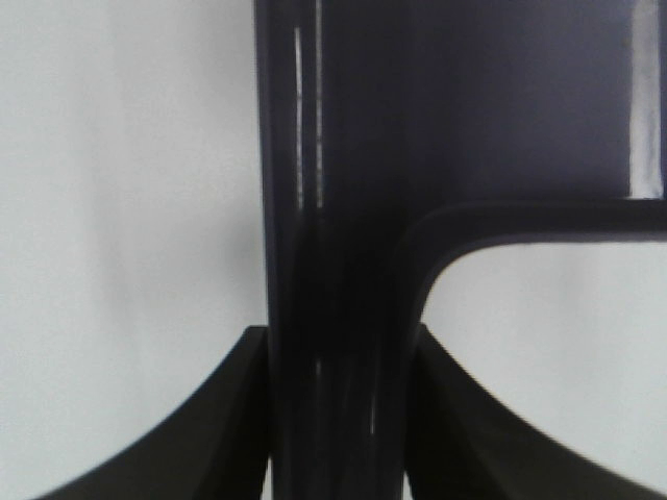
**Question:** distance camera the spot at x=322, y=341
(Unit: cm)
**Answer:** 12.0 centimeters from the camera.

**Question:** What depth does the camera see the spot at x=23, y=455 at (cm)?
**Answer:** Looks like 19.6 centimeters.

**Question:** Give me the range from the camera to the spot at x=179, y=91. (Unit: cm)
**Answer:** That's 17.5 centimeters.

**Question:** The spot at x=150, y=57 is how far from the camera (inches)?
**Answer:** Around 6.8 inches.

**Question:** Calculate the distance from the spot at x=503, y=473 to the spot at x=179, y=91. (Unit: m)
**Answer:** roughly 0.153 meters

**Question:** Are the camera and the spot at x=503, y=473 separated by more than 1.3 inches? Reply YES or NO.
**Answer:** YES.

